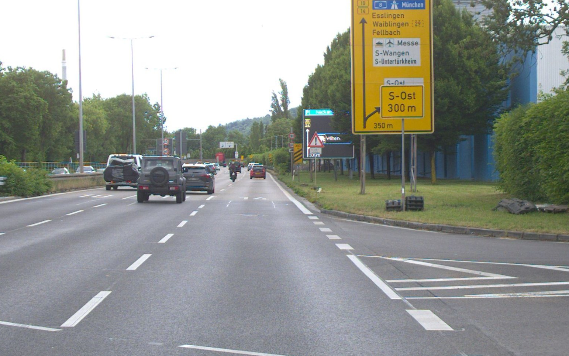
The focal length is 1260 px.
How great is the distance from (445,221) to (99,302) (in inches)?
659

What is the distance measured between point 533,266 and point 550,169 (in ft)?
60.6

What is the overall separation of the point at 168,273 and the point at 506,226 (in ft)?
38.7

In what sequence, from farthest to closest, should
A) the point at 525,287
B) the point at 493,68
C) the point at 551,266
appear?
1. the point at 493,68
2. the point at 551,266
3. the point at 525,287

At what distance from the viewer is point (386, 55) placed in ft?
165

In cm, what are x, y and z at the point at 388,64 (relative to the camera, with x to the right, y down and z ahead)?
(415, -449, 5030)

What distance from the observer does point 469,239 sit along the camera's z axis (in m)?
25.5

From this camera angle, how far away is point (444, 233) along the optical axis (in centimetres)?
2708

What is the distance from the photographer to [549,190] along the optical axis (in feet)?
122

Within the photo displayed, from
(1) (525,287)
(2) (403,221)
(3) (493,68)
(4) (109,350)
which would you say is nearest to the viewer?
(4) (109,350)

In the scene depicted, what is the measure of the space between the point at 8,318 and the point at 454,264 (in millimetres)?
8753

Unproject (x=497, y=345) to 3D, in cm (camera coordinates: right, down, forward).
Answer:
(183, 143, 1094)

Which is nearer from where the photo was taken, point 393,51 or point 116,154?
point 393,51

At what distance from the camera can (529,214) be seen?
30.5 m

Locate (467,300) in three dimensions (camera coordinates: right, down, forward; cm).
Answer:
(205, 136, 1417)

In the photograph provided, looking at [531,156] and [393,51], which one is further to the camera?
[393,51]

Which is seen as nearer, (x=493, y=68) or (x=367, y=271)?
(x=367, y=271)

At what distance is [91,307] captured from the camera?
43.5 ft

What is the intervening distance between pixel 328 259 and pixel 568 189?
15.8 m

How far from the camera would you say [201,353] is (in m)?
10.2

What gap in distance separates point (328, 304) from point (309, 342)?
2.82 meters

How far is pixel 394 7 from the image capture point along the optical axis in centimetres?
5027

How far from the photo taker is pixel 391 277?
55.5ft
